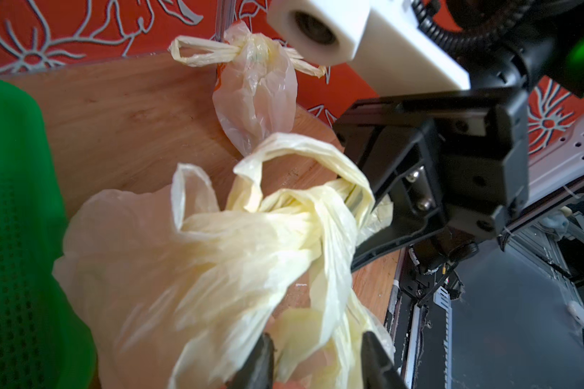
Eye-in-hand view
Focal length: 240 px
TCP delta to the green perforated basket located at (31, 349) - 0.27 m left / 0.12 m down / 0.08 m forward
